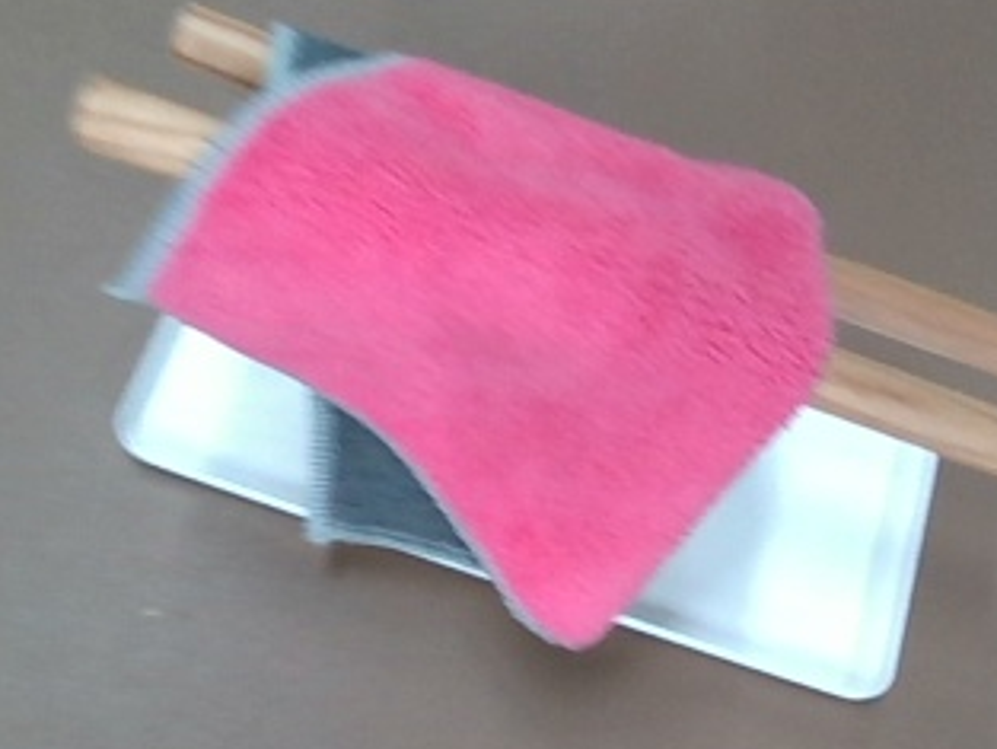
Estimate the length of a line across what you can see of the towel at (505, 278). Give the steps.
True size ≈ 12.6 cm
Endpoints: (268, 83), (738, 470)
Size in pixels = √((738 − 268)² + (470 − 83)²) = 609 px
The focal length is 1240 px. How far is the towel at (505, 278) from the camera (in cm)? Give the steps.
Distance from the camera = focal length × true size ÷ size in pixels = 1240 × 12.6 ÷ 609 = 25.7 cm
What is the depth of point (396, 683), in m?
0.351
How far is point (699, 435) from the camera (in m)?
0.263
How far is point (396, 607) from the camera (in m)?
0.357
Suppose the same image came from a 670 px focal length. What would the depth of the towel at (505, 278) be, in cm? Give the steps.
Distance from the camera = focal length × true size ÷ size in pixels = 670 × 12.6 ÷ 609 = 13.9 cm
